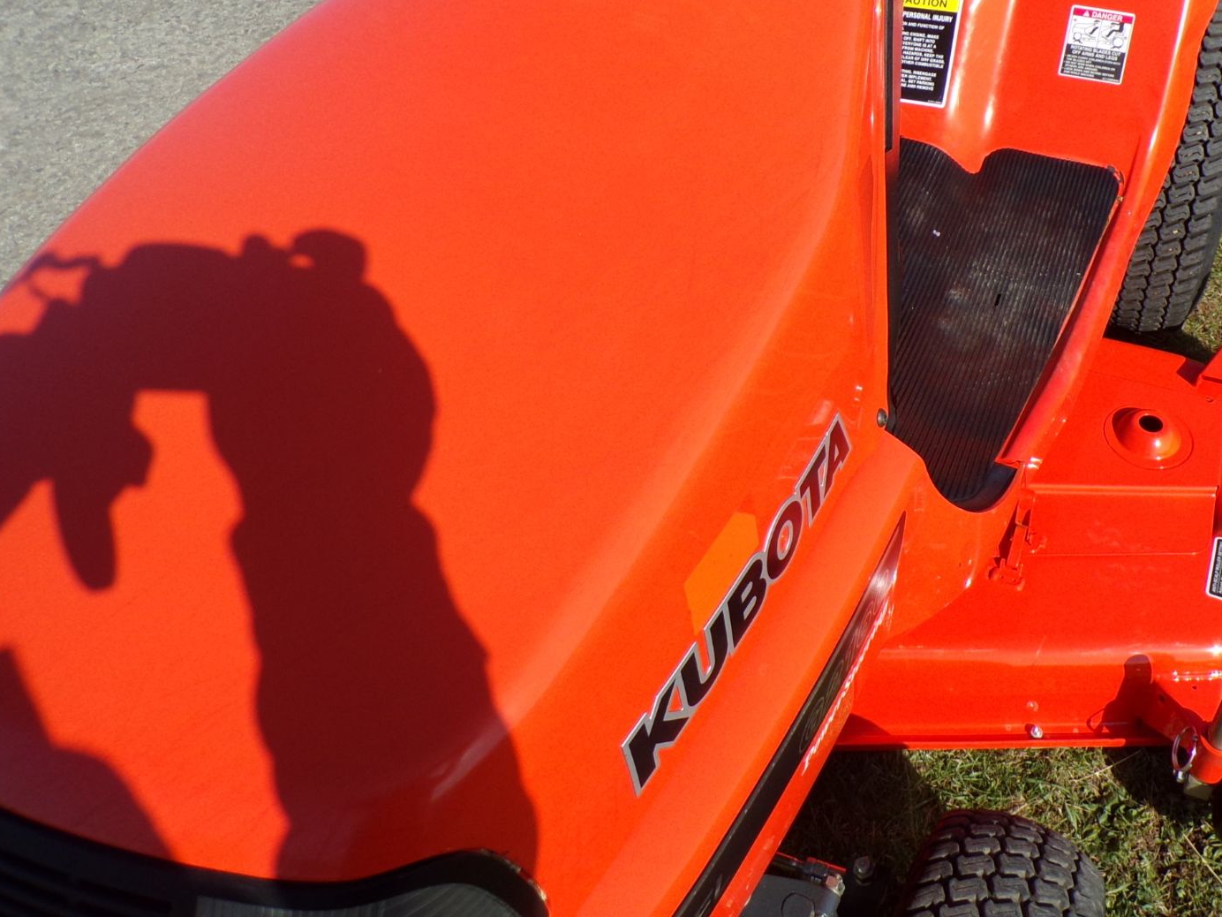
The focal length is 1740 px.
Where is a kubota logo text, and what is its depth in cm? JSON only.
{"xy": [734, 612], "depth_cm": 119.5}
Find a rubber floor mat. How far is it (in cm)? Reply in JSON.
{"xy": [984, 300], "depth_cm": 181.7}
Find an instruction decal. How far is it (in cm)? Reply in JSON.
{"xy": [927, 46], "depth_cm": 196.4}
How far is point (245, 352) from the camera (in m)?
1.120
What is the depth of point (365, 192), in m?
1.188
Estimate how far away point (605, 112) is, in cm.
123.7
